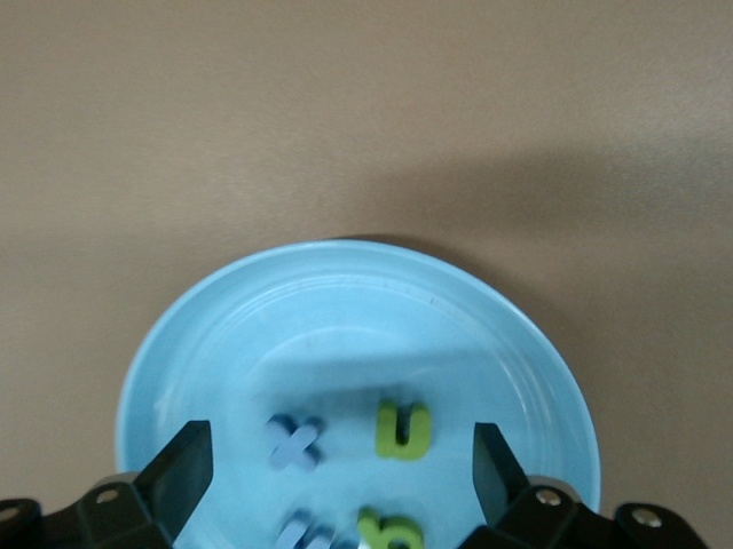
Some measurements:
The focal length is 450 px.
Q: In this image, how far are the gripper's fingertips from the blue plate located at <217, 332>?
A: 7.6 centimeters
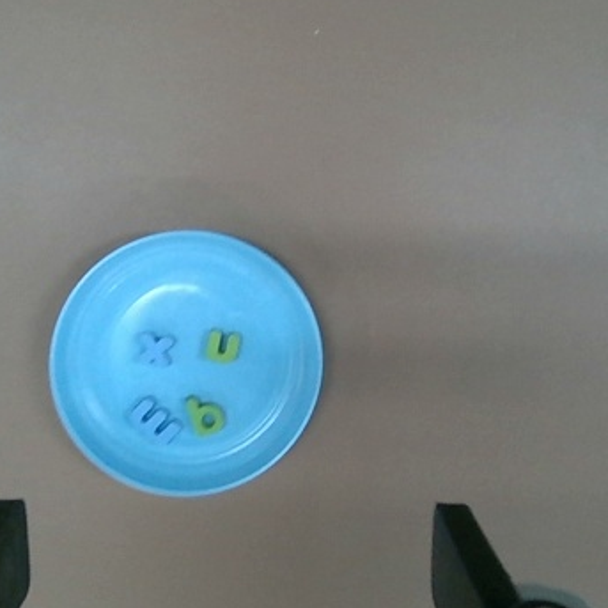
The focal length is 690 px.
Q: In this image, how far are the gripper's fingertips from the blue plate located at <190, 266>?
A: 36.5 centimeters
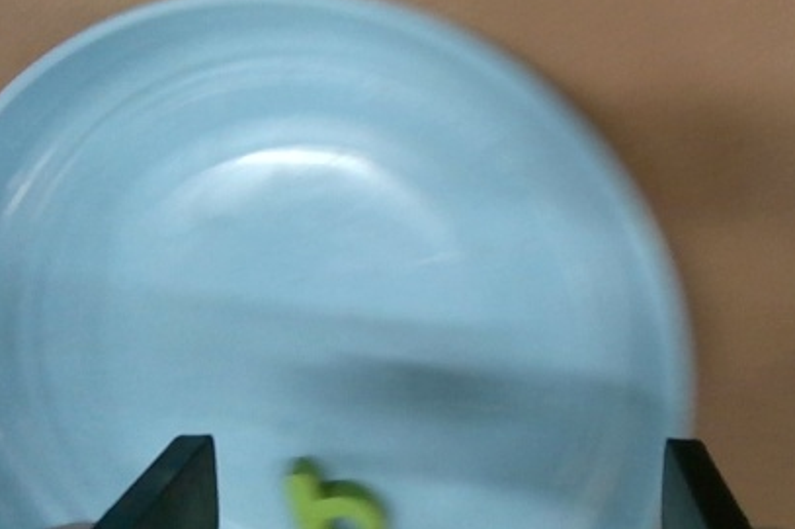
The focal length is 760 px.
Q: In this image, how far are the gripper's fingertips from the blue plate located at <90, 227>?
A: 11.9 centimeters
